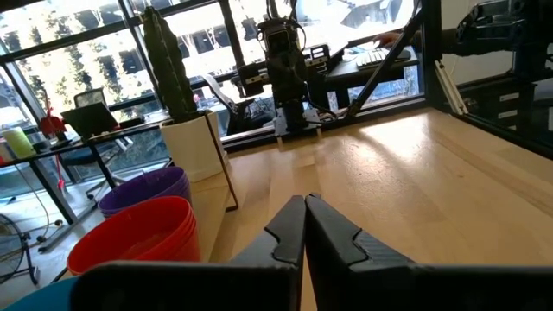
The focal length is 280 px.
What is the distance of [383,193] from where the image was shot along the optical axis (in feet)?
1.407

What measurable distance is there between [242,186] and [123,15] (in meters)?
3.062

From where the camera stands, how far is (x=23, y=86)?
301.6 centimetres

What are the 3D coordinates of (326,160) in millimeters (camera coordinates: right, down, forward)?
(99, 4, 589)

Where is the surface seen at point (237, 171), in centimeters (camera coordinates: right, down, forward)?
(-9.7, 3.1, 65.1)

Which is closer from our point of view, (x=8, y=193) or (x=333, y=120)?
(x=333, y=120)

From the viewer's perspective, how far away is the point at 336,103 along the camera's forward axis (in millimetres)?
1252

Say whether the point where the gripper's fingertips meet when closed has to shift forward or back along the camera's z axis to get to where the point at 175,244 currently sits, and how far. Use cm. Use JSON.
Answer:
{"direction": "forward", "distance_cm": 15.1}

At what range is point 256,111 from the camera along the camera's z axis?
7.947 ft

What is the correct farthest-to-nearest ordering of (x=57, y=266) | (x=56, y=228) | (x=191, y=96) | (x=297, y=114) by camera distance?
1. (x=56, y=228)
2. (x=57, y=266)
3. (x=297, y=114)
4. (x=191, y=96)

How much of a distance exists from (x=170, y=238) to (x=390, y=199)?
1.010ft

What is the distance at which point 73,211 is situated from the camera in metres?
2.499

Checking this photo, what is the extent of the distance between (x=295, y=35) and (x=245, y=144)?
0.320m

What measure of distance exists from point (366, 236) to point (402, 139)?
0.578 metres

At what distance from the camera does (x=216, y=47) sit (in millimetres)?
2969

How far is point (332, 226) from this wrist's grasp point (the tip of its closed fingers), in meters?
0.034

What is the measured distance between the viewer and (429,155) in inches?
19.73

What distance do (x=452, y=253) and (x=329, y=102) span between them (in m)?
1.016

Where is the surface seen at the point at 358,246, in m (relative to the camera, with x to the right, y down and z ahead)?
(0.018, 0.020, 0.064)

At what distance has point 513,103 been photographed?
68.7 cm

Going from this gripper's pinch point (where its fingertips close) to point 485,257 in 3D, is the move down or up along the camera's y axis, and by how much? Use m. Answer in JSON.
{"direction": "down", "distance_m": 0.082}

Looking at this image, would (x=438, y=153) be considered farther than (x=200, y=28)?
No

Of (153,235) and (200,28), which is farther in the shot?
(200,28)

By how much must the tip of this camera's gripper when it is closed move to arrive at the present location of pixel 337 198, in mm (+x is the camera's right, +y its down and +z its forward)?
(83, 45, 340)

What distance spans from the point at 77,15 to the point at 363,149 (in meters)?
3.456

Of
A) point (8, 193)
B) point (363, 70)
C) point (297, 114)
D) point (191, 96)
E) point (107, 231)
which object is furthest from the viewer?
point (8, 193)

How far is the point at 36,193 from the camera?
8.363 feet
